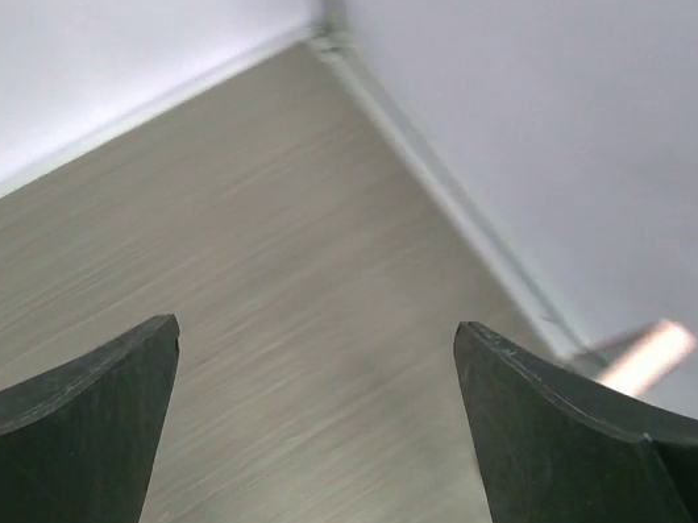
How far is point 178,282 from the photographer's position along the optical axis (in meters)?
0.525

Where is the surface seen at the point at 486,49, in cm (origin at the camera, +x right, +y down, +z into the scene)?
(11.2, -17.4, 42.9)

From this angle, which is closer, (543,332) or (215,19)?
(543,332)

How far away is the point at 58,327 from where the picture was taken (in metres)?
0.517

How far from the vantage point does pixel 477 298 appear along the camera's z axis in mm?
495

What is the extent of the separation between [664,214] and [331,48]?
1.414ft

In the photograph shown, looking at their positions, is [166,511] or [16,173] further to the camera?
[16,173]

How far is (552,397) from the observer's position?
3.49 inches

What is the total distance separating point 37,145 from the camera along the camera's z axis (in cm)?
58.6

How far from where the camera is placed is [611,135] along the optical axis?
348 millimetres

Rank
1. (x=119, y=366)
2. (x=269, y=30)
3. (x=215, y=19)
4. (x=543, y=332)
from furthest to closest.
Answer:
1. (x=269, y=30)
2. (x=215, y=19)
3. (x=543, y=332)
4. (x=119, y=366)

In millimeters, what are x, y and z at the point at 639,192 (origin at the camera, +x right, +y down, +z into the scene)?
(195, -46, 354)

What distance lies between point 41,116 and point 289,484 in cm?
47.5

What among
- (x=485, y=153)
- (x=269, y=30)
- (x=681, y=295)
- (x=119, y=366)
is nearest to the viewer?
(x=119, y=366)

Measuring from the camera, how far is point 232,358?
0.490 m

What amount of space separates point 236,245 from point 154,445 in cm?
42.0

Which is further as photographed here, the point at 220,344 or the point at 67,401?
the point at 220,344

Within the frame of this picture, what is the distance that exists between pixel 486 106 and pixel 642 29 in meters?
0.193

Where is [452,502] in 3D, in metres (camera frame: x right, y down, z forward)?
(0.086, 0.201, 0.429)

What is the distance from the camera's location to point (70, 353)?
0.505 m

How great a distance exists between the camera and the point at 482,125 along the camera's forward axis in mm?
497

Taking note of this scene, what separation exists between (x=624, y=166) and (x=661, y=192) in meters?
0.030

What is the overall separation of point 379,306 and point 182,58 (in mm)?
369
